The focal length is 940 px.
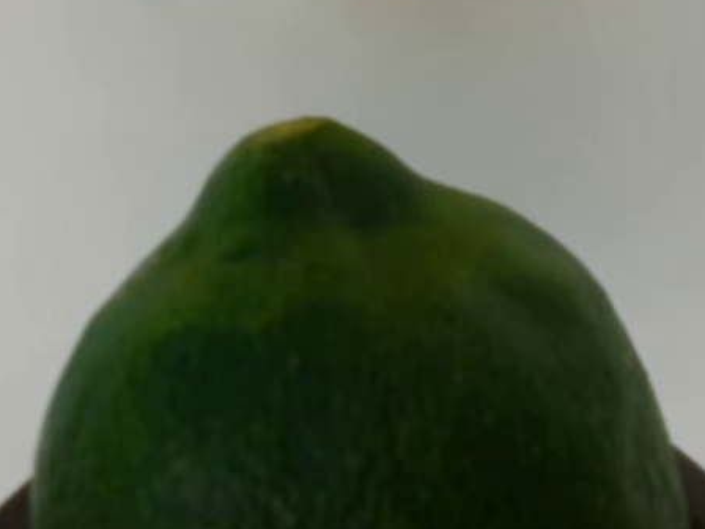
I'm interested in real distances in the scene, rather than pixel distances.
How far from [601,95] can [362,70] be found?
0.185 feet

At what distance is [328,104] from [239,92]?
21 millimetres

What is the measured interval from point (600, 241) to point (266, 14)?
0.097 metres

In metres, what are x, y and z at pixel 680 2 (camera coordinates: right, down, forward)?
(0.074, -0.059, 0.216)

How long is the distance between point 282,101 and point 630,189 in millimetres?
86

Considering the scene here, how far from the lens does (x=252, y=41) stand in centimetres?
22.3

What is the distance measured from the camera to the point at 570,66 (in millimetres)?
221

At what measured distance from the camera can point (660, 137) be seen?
22.5 cm

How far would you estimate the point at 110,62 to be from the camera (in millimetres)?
226

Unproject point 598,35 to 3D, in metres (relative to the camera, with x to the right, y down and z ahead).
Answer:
(0.057, -0.053, 0.219)

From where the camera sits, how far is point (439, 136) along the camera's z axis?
0.747 ft

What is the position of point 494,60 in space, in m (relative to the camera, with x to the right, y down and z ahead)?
(0.033, -0.048, 0.222)

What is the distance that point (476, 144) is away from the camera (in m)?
0.228

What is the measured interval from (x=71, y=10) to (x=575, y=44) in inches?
4.65

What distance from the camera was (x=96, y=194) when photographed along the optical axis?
0.772 ft

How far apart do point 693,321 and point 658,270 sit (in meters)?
0.016

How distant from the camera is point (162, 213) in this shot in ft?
0.775

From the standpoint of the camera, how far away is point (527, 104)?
0.224 m
